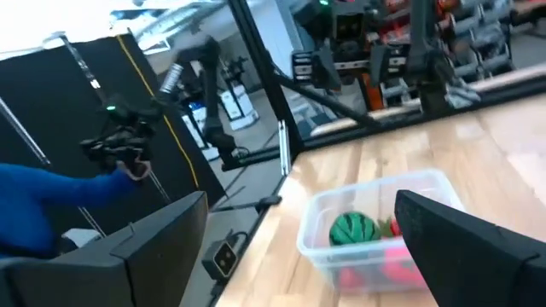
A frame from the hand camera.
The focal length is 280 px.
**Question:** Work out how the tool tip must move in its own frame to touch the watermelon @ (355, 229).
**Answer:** Right 8.4 cm / down 14.1 cm / forward 17.7 cm.

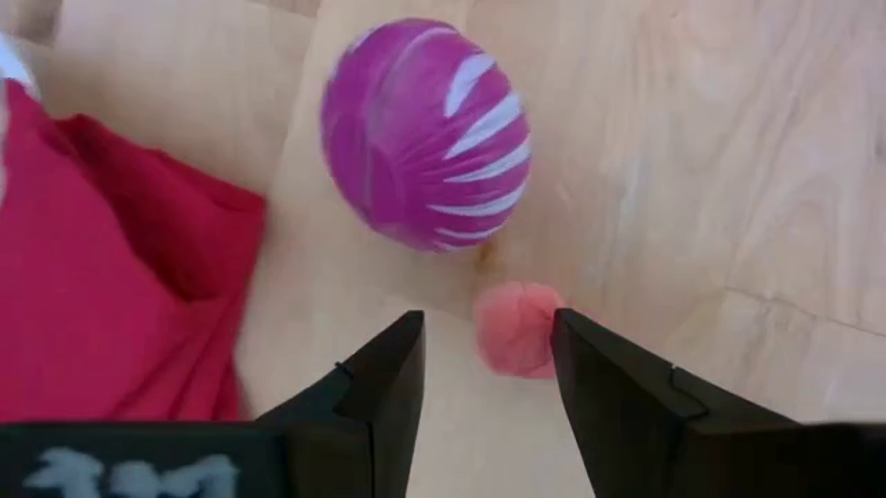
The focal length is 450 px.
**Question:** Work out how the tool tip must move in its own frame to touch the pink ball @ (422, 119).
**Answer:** Left 1.5 cm / up 4.9 cm / back 0.2 cm.

